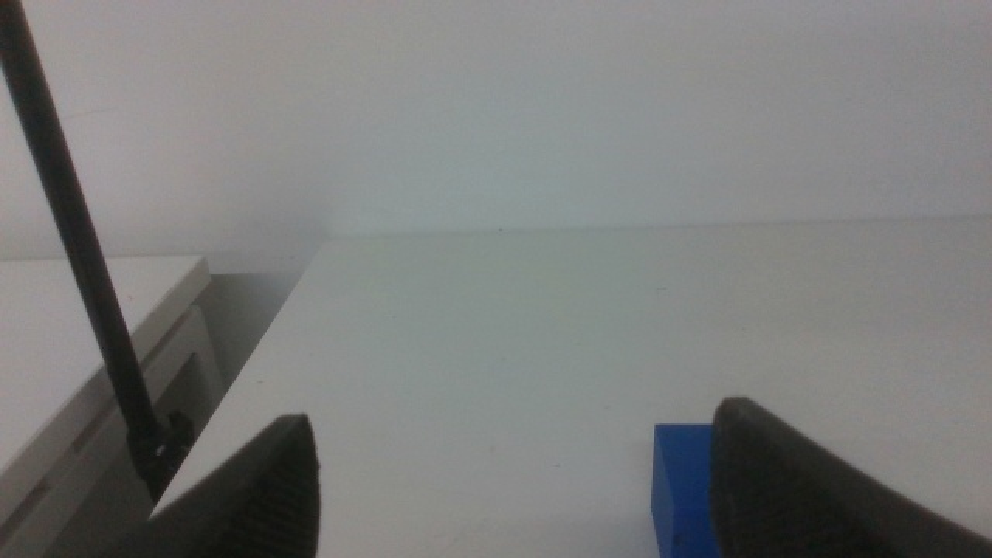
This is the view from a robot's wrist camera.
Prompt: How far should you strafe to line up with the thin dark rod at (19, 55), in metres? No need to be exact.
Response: About 0.25 metres to the left.

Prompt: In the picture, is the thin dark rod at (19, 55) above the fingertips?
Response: Yes.

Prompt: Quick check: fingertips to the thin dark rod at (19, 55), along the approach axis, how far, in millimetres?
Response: About 289 millimetres.

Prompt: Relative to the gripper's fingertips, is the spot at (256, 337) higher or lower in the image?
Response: The spot at (256, 337) is higher in the image.

